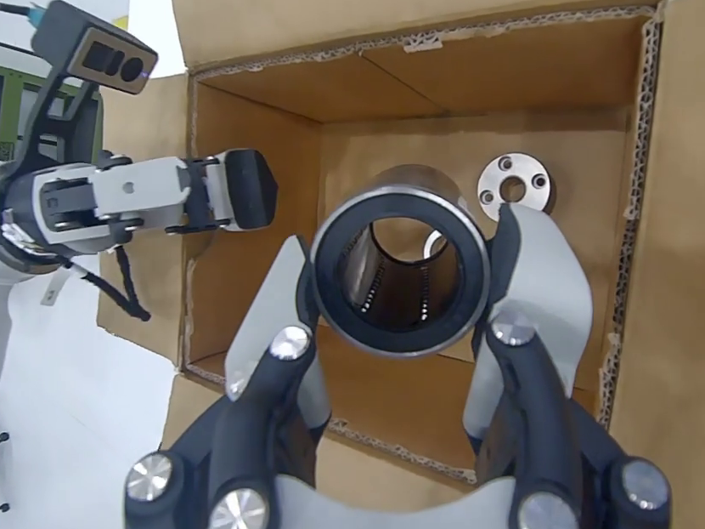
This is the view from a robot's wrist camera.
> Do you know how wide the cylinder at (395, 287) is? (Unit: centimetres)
About 4.8 cm across.
